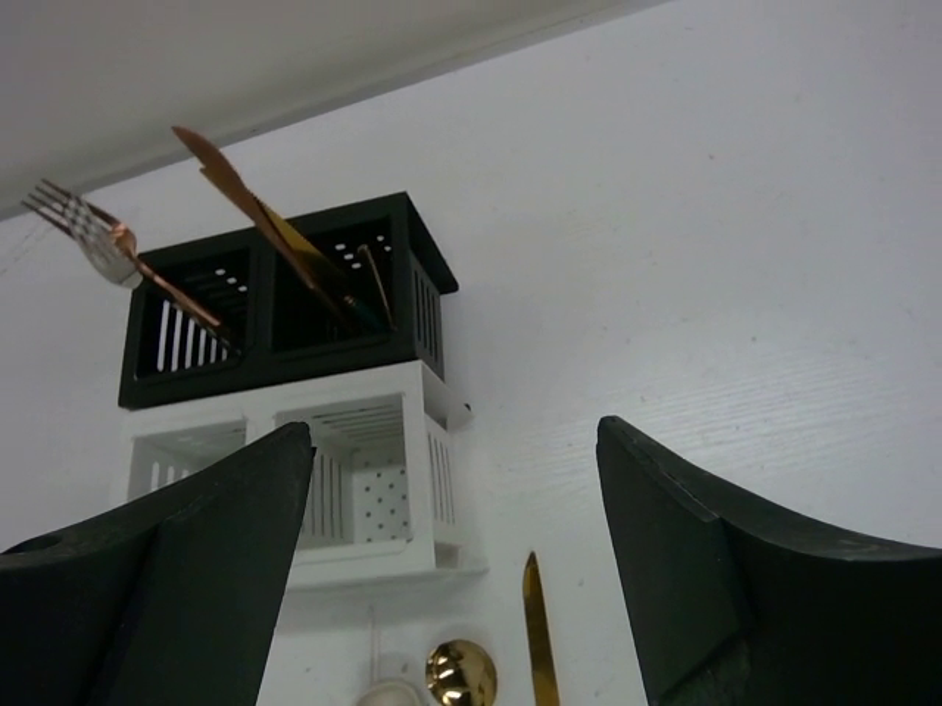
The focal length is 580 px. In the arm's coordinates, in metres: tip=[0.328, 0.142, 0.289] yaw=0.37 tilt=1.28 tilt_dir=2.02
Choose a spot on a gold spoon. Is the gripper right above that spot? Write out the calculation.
Gold spoon: at (459, 668)
Going straight down, the gripper lands at: (564, 533)
Offset right in the image: about -0.067 m
Offset up in the image: about -0.080 m
Image right, in the arm's axes = (cos(yaw), sin(yaw)) = (cos(0.37), sin(0.37)) = (0.932, 0.362)
Image up, in the arm's axes = (-sin(yaw), cos(yaw)) = (-0.362, 0.932)
Move = offset right * image right + offset up * image up = -0.067 * (0.932, 0.362) + (-0.080) * (-0.362, 0.932) = (-0.033, -0.099) m
Goal = tip + move = (0.328, 0.142) + (-0.033, -0.099) = (0.295, 0.043) m
Length of the move = sqrt((-0.033)^2 + (-0.099)^2) = 0.104 m
Lined up (within 0.02 m)? 0.104 >= 0.02, so no
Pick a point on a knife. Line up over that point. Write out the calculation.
Knife: at (535, 609)
Going straight down, the gripper lands at: (564, 533)
Offset right in the image: about -0.022 m
Offset up in the image: about -0.047 m
Image right, in the arm's axes = (cos(yaw), sin(yaw)) = (cos(0.37), sin(0.37)) = (0.932, 0.362)
Image up, in the arm's axes = (-sin(yaw), cos(yaw)) = (-0.362, 0.932)
Move = offset right * image right + offset up * image up = -0.022 * (0.932, 0.362) + (-0.047) * (-0.362, 0.932) = (-0.003, -0.052) m
Goal = tip + move = (0.328, 0.142) + (-0.003, -0.052) = (0.325, 0.090) m
Length of the move = sqrt((-0.003)^2 + (-0.052)^2) = 0.052 m
Lined up to begin with (within 0.02 m)? 0.052 >= 0.02, so no
